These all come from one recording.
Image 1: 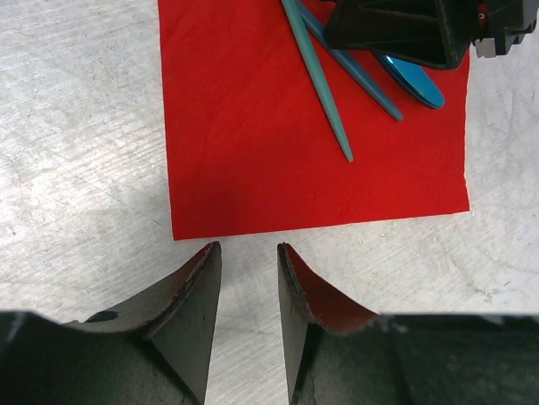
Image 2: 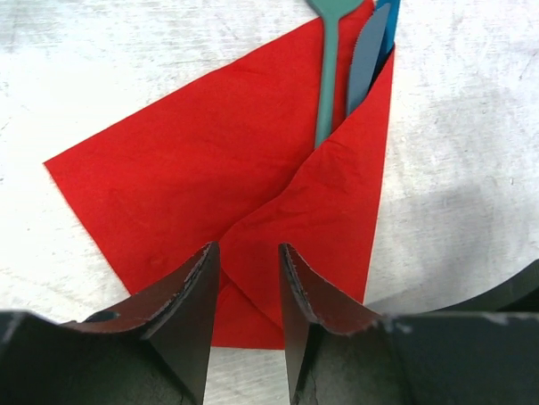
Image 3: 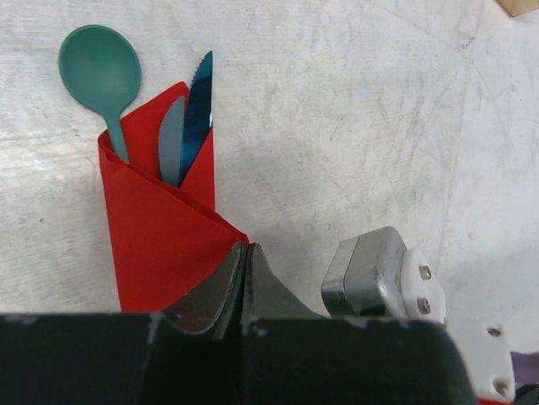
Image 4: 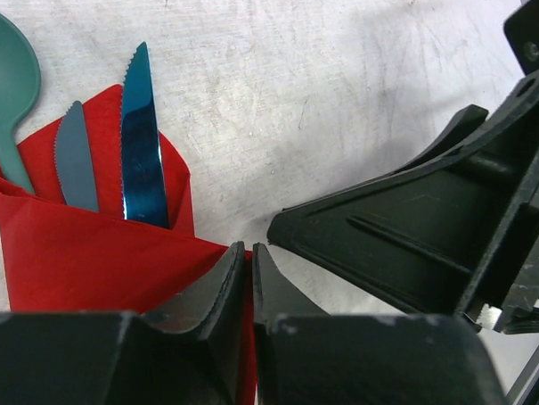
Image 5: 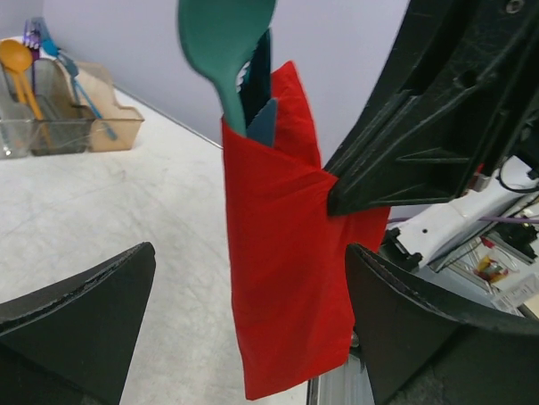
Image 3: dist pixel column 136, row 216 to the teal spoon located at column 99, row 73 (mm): 83
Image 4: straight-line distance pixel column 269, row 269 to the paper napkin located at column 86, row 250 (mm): 79
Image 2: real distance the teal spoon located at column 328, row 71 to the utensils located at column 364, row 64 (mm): 20
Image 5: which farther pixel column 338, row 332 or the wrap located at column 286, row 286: pixel column 338, row 332
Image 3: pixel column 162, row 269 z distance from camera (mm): 193
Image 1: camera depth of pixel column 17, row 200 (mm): 167
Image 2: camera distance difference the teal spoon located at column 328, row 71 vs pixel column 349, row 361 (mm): 154
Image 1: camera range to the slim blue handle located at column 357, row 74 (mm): 214
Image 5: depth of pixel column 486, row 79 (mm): 152
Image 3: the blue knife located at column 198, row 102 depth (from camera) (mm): 222
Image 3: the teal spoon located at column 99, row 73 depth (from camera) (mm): 195
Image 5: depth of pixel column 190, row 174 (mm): 631
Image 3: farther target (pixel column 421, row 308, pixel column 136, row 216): pixel column 136, row 216
